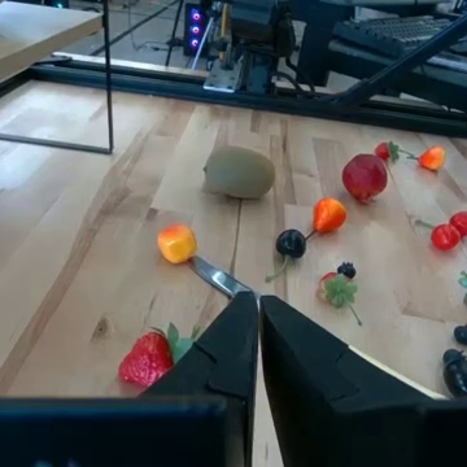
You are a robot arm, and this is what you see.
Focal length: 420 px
Compute the position of the kiwi relative to the camera in cm. Axis convention: x right, y up, z forward.
Answer: (1.7, 6.9, 41.4)
